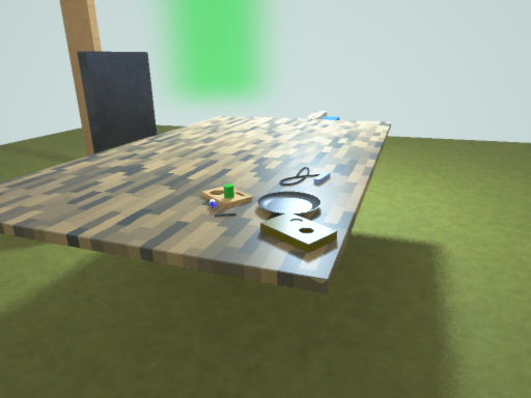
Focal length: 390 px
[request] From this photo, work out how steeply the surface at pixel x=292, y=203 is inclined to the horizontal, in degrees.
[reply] 0
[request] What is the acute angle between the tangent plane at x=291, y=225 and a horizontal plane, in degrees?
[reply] 3
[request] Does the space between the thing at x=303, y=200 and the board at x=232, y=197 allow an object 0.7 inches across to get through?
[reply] yes
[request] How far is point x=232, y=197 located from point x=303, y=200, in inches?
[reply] 7.3
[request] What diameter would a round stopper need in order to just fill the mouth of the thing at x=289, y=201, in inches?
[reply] 6.2
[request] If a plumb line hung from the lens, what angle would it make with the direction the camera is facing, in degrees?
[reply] 70
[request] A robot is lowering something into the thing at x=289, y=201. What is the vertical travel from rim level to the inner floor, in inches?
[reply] 0.4
